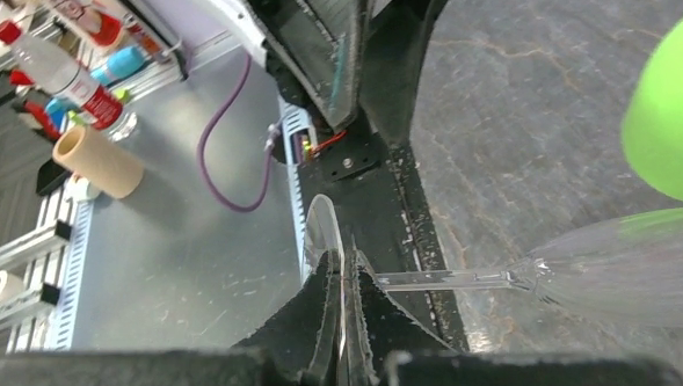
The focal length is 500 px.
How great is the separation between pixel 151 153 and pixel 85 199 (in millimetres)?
127

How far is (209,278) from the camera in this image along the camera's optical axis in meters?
0.598

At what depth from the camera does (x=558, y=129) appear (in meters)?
0.501

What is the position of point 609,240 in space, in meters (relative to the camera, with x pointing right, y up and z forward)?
(0.099, -0.018, 0.182)

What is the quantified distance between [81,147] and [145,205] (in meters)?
0.114

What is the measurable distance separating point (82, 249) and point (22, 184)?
2.216m

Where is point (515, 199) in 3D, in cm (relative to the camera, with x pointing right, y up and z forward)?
(16.9, -0.7, 48.2)

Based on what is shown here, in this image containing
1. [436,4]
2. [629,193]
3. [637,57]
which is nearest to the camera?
[436,4]

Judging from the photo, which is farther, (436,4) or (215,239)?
(215,239)

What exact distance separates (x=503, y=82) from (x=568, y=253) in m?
0.417

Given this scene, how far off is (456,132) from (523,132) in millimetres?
72

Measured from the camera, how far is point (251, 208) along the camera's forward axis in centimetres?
62.8

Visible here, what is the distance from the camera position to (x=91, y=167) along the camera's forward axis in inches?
27.27

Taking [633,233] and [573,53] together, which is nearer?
[633,233]

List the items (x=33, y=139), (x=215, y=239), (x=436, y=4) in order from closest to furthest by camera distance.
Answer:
(x=436, y=4) < (x=215, y=239) < (x=33, y=139)

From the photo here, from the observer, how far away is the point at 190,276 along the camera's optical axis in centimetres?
61.1

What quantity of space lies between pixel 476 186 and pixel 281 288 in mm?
234

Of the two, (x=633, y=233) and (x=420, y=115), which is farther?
(x=420, y=115)

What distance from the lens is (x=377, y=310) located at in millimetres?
95

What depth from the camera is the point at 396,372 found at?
3.5 centimetres

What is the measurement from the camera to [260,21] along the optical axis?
0.249 m

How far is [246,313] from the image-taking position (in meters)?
0.548

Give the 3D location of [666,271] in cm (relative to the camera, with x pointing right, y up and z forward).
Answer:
(11.6, -2.8, 17.6)
